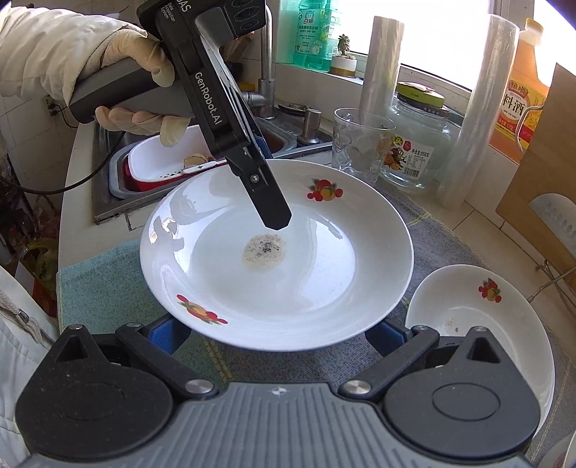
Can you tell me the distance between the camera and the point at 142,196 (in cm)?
30.0

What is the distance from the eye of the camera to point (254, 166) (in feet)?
0.469

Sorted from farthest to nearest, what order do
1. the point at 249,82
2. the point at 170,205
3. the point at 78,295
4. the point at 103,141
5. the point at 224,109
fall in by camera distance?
the point at 249,82 → the point at 103,141 → the point at 78,295 → the point at 170,205 → the point at 224,109

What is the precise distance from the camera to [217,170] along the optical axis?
198mm

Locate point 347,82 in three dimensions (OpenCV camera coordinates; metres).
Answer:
(0.143, -0.342, 0.468)

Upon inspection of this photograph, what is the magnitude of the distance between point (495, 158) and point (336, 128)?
10.10 inches

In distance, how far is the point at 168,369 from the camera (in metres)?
0.061

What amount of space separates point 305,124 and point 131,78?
1.133 feet

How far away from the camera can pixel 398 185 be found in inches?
14.28

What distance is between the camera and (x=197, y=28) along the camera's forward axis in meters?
0.119

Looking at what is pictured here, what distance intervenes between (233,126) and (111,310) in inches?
7.13

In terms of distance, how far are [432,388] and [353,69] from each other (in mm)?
641

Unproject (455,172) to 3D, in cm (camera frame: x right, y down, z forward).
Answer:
(24.8, -10.4, 30.8)

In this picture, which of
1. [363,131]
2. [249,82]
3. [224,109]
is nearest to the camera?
[224,109]

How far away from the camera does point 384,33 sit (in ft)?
0.925

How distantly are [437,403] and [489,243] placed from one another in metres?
0.359

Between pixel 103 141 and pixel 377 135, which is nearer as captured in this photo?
pixel 377 135

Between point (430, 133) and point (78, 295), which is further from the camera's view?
point (430, 133)

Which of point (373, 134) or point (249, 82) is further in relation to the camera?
point (249, 82)

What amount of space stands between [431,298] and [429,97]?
26.1 centimetres

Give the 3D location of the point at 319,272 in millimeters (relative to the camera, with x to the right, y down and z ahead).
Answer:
(25, 15, 161)

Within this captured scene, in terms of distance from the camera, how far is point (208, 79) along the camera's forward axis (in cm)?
11.6

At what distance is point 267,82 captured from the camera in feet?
1.604
